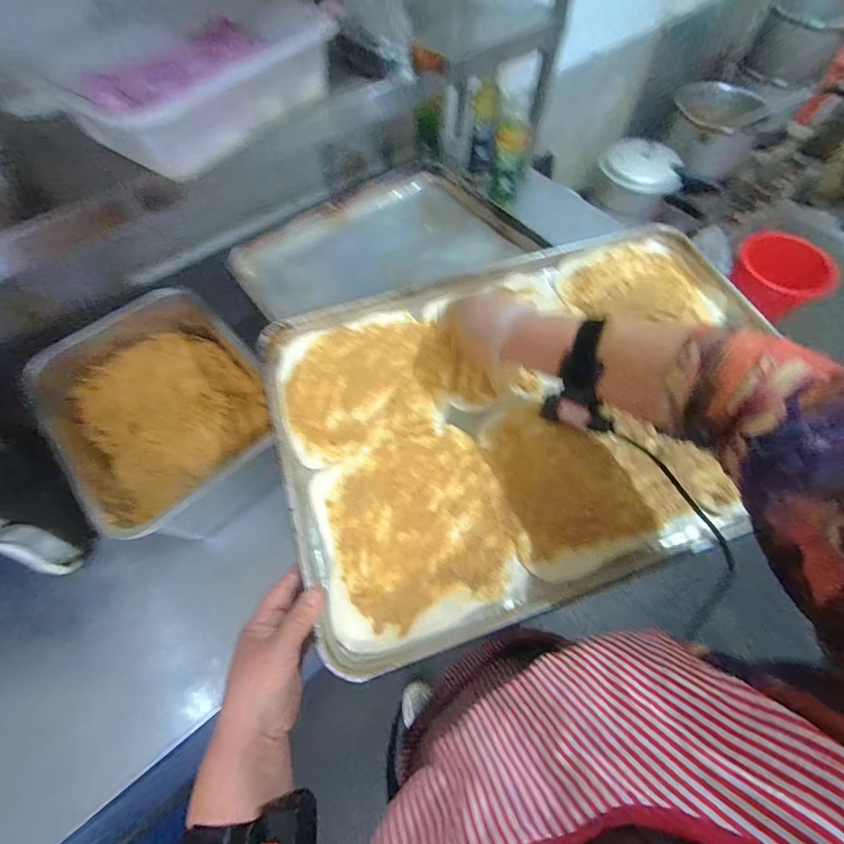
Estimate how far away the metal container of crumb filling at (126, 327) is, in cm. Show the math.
Endpoints: (102, 317), (216, 531)
Physical size ≈ 36.4 cm
Size in the image = √((216 − 102)² + (531 − 317)²) = 242 px
Focal length ≈ 390 px
Depth = focal length × physical size / size in the image = 390 × 36.4 / 242 = 58.7 cm
